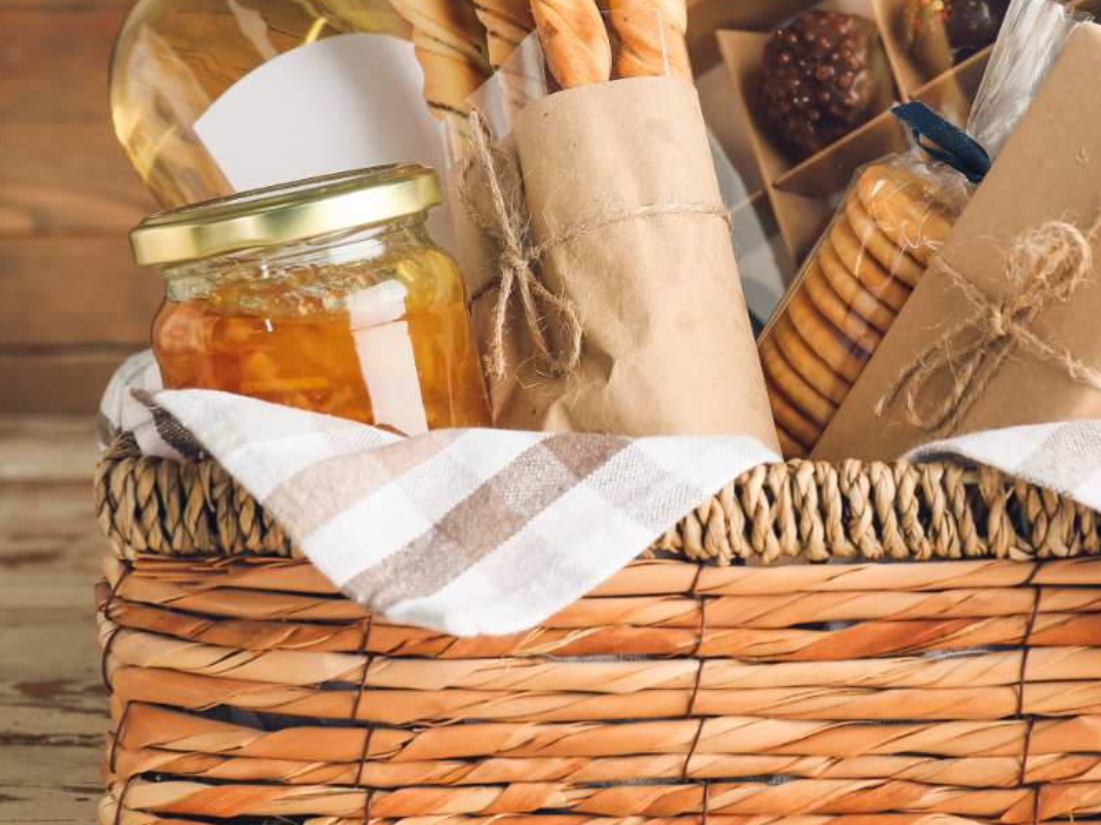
The photo places the wicker basket at a depth of 61.9 centimetres.
Seen from the camera, the clear plastic bag seen at column 892, row 236 lies at a depth of 69.5 centimetres.
The checkered kitchen towel appears at a camera distance of 60.9 centimetres.
